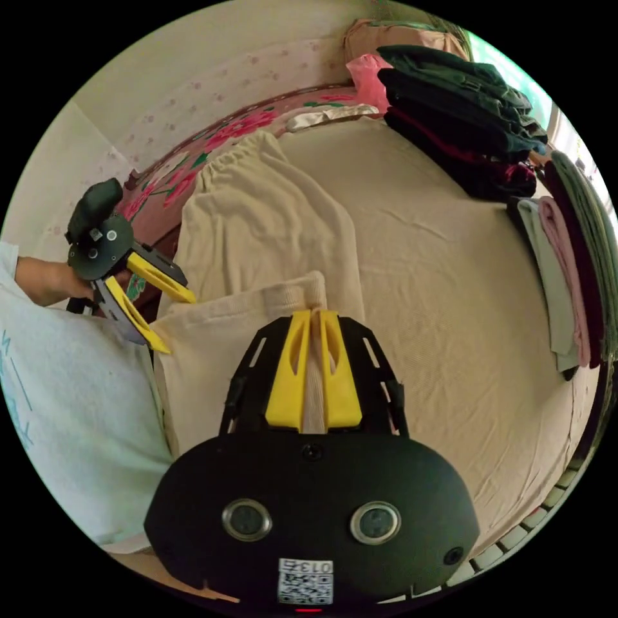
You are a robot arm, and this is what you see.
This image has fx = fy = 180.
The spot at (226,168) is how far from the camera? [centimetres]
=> Close to 33 cm.
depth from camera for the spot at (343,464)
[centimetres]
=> Around 4 cm.
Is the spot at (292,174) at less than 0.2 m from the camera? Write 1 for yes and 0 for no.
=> 0
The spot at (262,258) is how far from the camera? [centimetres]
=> Looks like 26 cm.
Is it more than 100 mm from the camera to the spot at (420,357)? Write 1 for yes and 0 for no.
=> 1
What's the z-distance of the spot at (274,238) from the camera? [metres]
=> That's 0.26 m.
